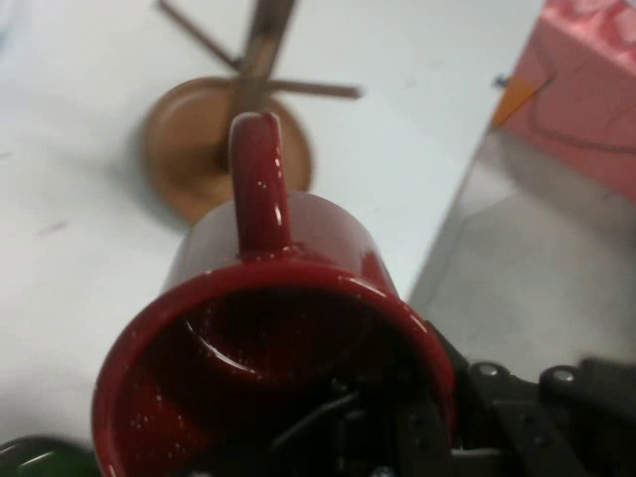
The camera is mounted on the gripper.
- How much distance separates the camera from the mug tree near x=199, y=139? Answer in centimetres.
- The depth is 50.2 cm.
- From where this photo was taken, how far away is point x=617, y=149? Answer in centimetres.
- Roughly 128.7 cm from the viewpoint.
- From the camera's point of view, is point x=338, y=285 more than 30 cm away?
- no
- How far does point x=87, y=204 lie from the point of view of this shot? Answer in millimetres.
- Point x=87, y=204 sits about 472 mm away.
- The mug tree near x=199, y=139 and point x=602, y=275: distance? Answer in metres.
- Somewhere around 1.151 m.
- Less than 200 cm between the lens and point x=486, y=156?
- yes
